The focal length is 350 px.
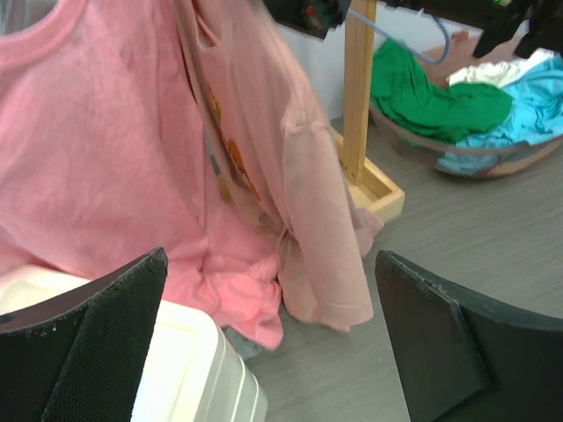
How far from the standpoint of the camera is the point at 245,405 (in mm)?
347

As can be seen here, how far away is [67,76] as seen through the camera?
0.291 m

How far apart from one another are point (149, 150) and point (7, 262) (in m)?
0.182

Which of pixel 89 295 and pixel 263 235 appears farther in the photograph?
pixel 263 235

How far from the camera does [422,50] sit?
777 mm

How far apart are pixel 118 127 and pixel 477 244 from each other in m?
0.551

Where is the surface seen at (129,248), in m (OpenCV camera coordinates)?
(-0.174, 0.040, 0.392)

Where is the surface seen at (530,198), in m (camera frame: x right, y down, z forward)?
(0.442, -0.026, 0.610)

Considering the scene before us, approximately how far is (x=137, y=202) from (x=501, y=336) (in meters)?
0.388

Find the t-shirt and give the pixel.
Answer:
(315, 198)

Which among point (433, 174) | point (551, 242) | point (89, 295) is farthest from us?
point (433, 174)

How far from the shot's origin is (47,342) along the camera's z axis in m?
0.071

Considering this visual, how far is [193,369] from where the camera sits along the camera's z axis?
0.812 ft

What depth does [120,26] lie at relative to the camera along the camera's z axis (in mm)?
362

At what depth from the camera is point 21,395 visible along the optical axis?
0.064m

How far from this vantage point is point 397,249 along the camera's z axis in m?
0.576

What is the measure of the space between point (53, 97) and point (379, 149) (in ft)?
1.973

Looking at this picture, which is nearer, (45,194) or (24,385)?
(24,385)
